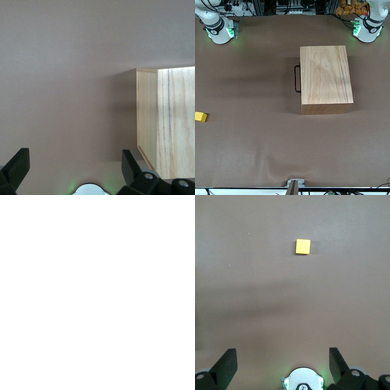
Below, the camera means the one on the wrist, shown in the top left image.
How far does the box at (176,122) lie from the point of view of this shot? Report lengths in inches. 18.5 in.
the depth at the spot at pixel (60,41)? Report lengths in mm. 610 mm.
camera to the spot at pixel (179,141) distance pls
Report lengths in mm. 482 mm.
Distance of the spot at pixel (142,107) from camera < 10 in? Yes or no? No.
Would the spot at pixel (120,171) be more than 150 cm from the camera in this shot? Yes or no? No.
